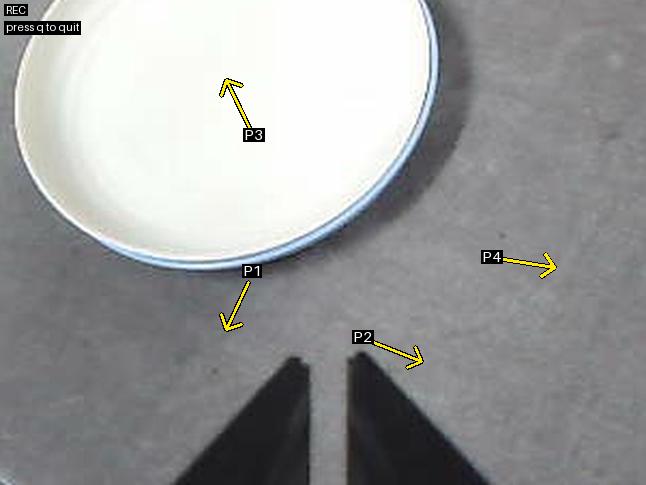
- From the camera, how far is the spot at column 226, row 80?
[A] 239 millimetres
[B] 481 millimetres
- B
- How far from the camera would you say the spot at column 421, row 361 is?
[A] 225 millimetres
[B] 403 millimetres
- B
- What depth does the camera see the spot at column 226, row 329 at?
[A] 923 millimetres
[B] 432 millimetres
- B
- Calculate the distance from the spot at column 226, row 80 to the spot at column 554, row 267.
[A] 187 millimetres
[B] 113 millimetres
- A
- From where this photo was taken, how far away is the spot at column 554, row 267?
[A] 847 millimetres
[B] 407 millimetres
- B
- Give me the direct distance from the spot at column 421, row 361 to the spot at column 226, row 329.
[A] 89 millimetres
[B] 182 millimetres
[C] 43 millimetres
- A
